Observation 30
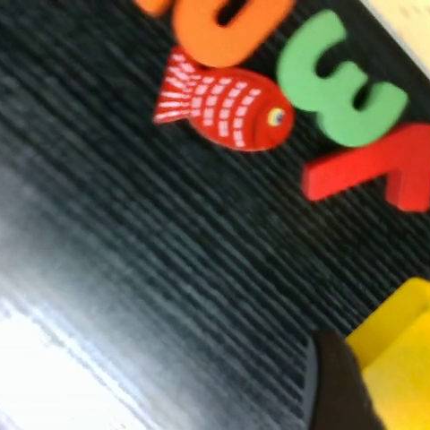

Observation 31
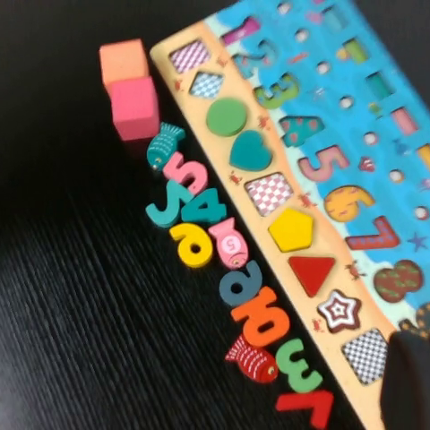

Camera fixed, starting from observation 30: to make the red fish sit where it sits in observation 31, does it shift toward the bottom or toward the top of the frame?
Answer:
Toward the bottom.
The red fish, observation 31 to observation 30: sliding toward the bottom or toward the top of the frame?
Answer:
Toward the top.
